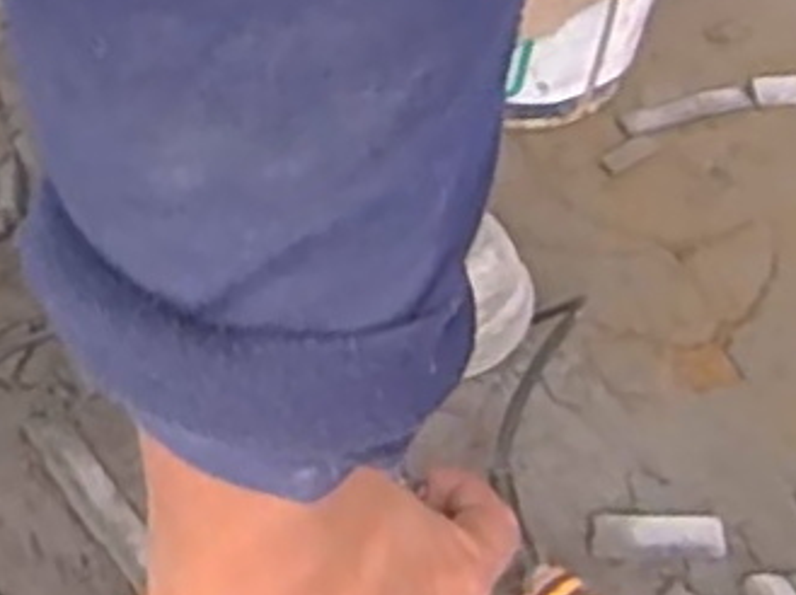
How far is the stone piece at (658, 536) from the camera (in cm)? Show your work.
Edge pixels: (590, 536), (726, 536)
True size ≈ 6.9 cm
Size in the image = 726 - 590 = 136 px
Focal length ≈ 1400 px
Distance from the camera = focal length · true size / size in the image = 1400 · 6.9 / 136 = 71.0 cm
